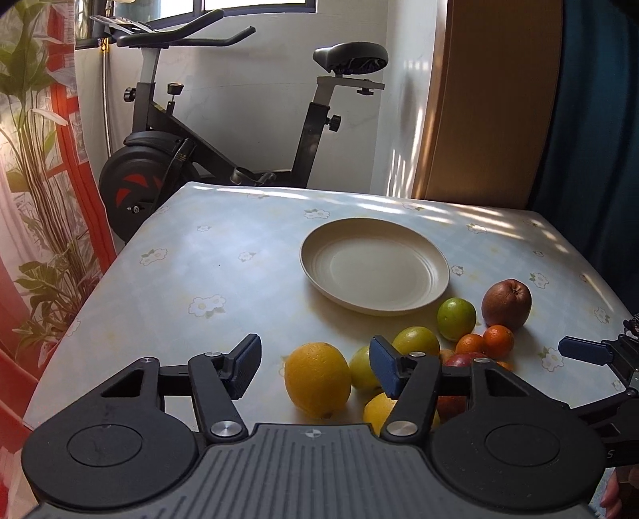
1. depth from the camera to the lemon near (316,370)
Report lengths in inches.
Approximately 8.7 inches.
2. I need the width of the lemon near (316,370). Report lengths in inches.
2.1 inches
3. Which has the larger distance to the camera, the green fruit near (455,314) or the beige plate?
The beige plate is the more distant one.
